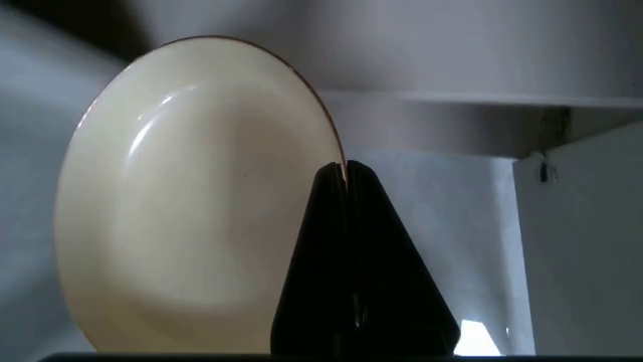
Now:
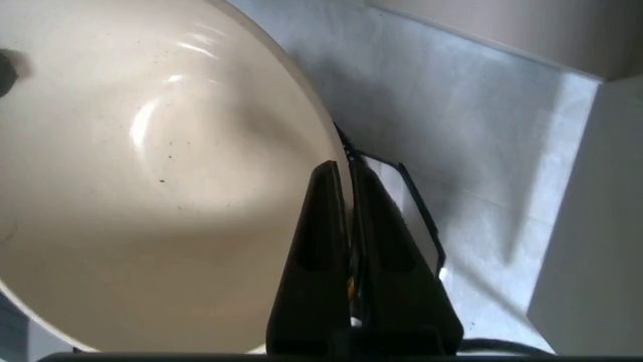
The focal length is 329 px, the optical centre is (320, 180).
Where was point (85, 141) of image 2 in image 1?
out of view
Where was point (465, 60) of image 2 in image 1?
[400, 161]
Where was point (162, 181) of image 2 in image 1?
out of view
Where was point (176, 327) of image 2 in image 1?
out of view
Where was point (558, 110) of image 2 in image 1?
[501, 185]
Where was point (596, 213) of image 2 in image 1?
[550, 297]
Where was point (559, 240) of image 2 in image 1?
[537, 328]
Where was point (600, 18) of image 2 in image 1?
[491, 109]
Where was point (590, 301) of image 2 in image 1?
out of view
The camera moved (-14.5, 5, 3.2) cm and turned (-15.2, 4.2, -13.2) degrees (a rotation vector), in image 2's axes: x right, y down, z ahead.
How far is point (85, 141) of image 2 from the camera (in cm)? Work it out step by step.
Same point in image 1: out of view, so can't triangulate
Estimated depth: about 16.5 cm
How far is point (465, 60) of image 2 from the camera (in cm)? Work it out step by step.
Same point in image 1: (400, 161)
Lens distortion: small
Without the rotation = (400, 161) rotated by (15.2, -4.2, 13.2) degrees = (390, 89)
Disparity in x = 390 - 465 = -75 px
Pixels from centre = 390 - 320 = 70 px
Depth = (focal length * move right - pixels from centre * move ahead) / disparity = (329 * (-14.5) - 70 * 3.2) / (-75) = (-4770.5 - 224) / (-75) = -4994.5 / (-75) = 66.6 cm
